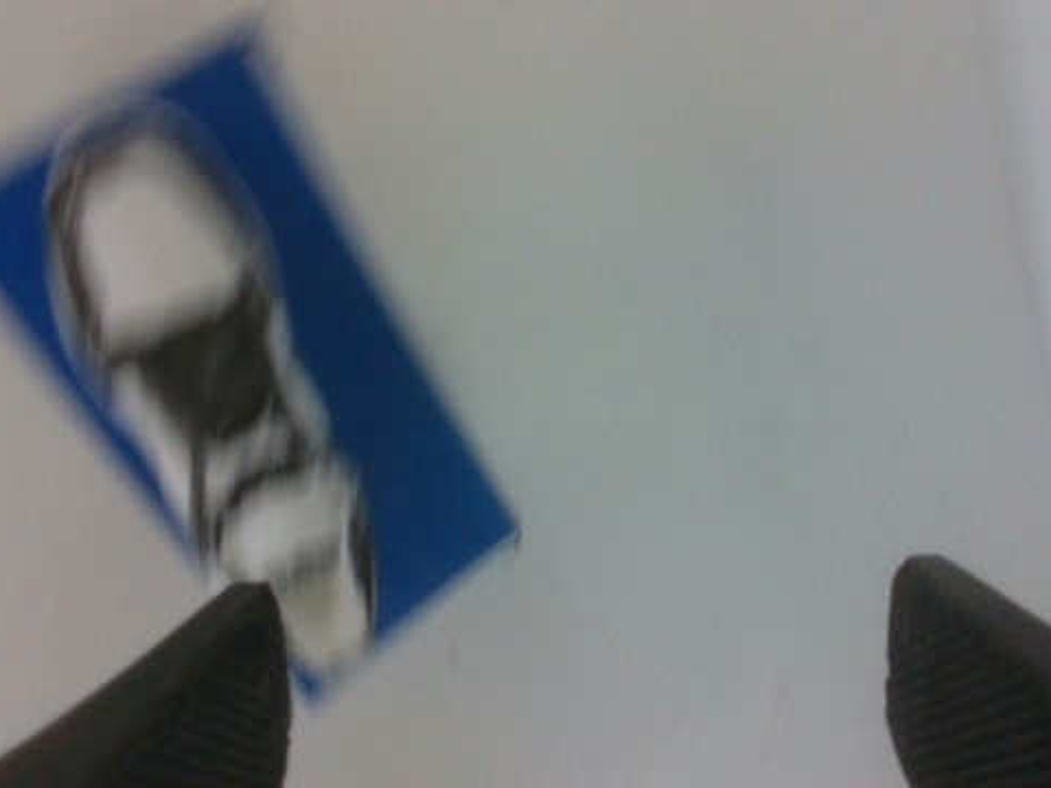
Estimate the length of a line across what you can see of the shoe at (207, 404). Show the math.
Actual span ~ 16.6 cm
Edge pixels: (105, 117), (299, 662)
Apparent span = sqrt((299 - 105)**2 + (662 - 117)**2) = 578 px
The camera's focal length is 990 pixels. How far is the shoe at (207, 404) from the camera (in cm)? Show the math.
Distance = focal length * actual span / apparent span = 990 * 16.6 / 578 = 28.4 cm
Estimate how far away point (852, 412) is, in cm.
45.4
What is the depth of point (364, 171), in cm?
31.5
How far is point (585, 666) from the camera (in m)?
0.415
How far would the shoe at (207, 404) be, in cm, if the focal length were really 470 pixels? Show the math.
Distance = focal length * actual span / apparent span = 470 * 16.6 / 578 = 13.5 cm
